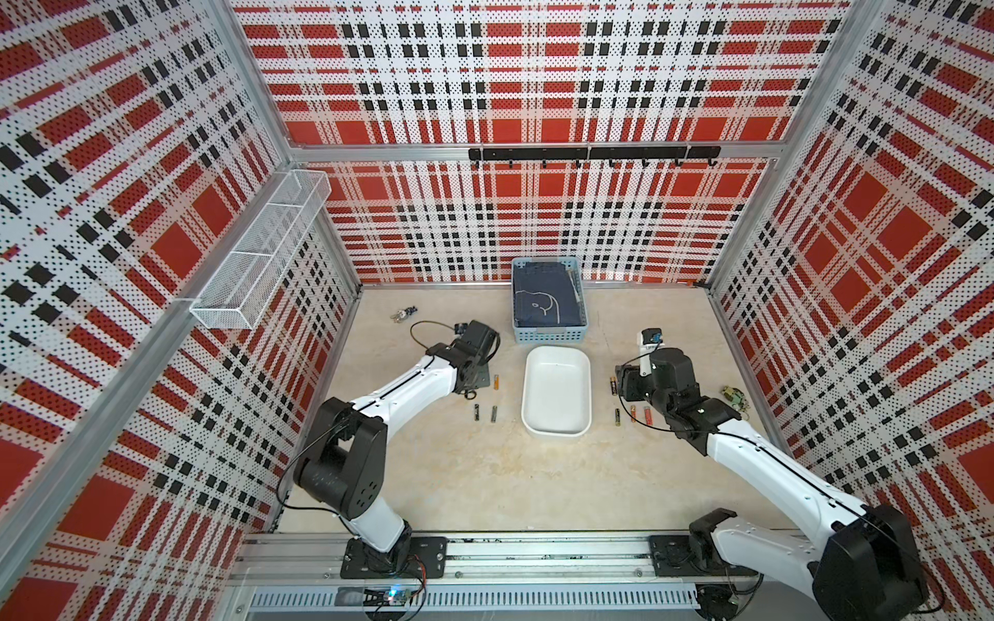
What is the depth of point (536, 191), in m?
1.031
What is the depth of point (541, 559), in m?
0.759
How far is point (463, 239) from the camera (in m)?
1.166
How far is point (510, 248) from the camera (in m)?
1.198
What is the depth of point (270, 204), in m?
0.811
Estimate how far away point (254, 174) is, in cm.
81.9
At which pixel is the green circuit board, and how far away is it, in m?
(392, 596), 0.703 m
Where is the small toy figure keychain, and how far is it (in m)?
(397, 316), 1.130 m
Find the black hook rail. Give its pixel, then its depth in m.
(680, 151), 0.901 m
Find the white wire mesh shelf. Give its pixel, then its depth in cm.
(241, 290), 70.7 cm
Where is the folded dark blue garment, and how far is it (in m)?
(546, 293), 1.097 m
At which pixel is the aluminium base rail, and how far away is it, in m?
(486, 578), 0.733 m
